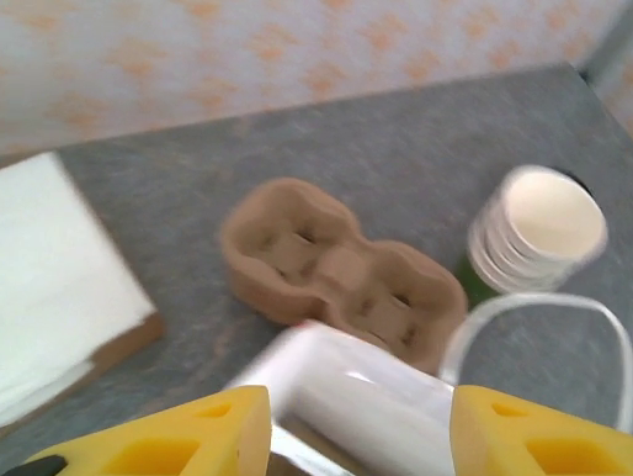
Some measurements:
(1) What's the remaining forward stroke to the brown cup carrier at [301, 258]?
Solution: ~0.321 meters
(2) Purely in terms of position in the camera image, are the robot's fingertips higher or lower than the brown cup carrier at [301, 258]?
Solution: Lower
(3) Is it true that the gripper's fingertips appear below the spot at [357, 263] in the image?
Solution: Yes
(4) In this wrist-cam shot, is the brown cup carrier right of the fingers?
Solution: No
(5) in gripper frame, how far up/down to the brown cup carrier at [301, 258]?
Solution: 0.148 meters down
